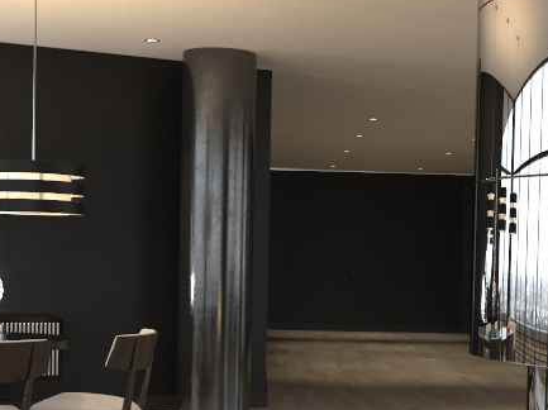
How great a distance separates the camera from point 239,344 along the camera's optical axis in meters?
8.24

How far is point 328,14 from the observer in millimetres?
7062

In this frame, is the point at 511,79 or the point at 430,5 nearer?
the point at 511,79

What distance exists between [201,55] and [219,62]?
15cm

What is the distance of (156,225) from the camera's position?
872 cm

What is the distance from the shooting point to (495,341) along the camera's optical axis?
3582 millimetres

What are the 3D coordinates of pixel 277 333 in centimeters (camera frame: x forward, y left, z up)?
(1813, -6, -210)

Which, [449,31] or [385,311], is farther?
[385,311]

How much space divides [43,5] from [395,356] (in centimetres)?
831

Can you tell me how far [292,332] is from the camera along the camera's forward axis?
18.5 metres

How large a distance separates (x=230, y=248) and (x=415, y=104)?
3403 mm

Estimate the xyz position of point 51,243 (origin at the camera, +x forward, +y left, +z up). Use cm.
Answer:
(840, 165, -29)

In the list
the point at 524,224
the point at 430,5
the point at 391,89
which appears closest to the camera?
the point at 524,224

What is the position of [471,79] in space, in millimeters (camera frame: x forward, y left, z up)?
(9308, -1638, 1039)

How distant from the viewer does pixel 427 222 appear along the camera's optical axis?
1916cm

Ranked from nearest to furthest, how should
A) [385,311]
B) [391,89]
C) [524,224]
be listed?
1. [524,224]
2. [391,89]
3. [385,311]

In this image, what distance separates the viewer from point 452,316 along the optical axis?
19079mm

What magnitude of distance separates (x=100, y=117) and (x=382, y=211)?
36.3 ft

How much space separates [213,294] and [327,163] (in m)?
9.78

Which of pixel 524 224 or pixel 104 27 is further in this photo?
pixel 104 27

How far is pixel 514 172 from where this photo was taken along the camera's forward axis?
3.53m

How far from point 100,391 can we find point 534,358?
5.60m

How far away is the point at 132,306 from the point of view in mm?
8623
